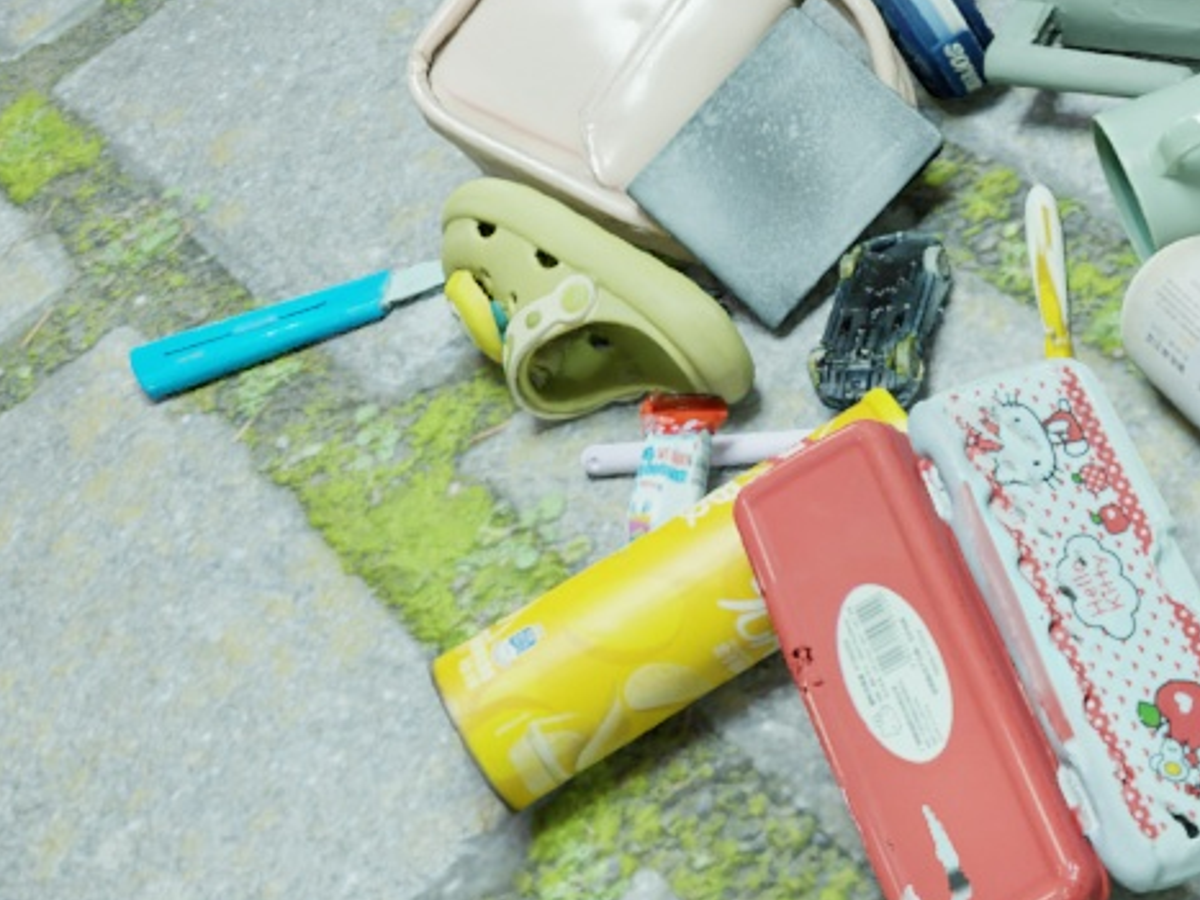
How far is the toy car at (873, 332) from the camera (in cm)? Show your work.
Opposite edges: (892, 233), (849, 407)
True size across the line of sight ≈ 7.9 cm
Size in the image = √((892 - 849)² + (407 - 233)²) = 179 px
Focal length ≈ 2360 px
Depth = focal length · true size / size in the image = 2360 · 7.9 / 179 = 104.2 cm
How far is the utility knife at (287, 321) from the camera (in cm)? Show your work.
Opposite edges: (135, 377), (444, 273)
True size across the line of sight ≈ 16.4 cm
Size in the image = √((444 - 135)² + (377 - 273)²) = 326 px
Depth = focal length · true size / size in the image = 2360 · 16.4 / 326 = 118.7 cm
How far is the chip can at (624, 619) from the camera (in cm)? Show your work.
Opposite edges: (432, 671), (758, 473)
True size across the line of sight ≈ 15.2 cm
Size in the image = √((758 - 432)² + (671 - 473)²) = 381 px
Depth = focal length · true size / size in the image = 2360 · 15.2 / 381 = 94.2 cm
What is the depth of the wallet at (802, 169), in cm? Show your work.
Opposite edges: (874, 67), (699, 261)
True size across the line of sight ≈ 12.1 cm
Size in the image = √((874 - 699)² + (261 - 67)²) = 261 px
Depth = focal length · true size / size in the image = 2360 · 12.1 / 261 = 109.4 cm
